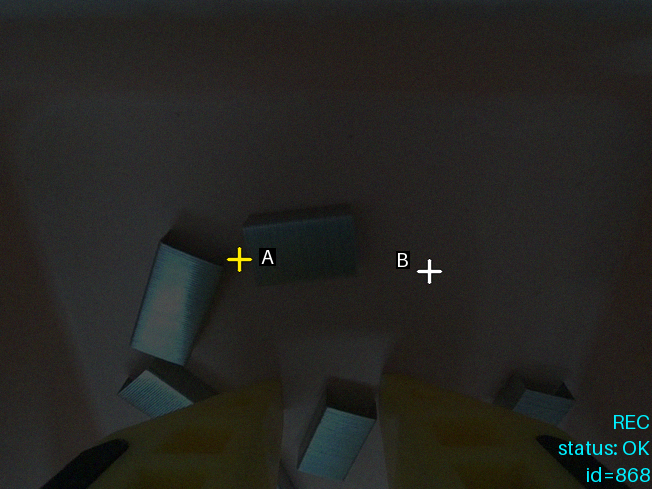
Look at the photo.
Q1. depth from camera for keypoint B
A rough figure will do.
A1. 8 cm.

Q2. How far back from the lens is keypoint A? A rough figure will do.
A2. 8 cm.

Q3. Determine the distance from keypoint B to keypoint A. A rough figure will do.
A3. 4 cm.

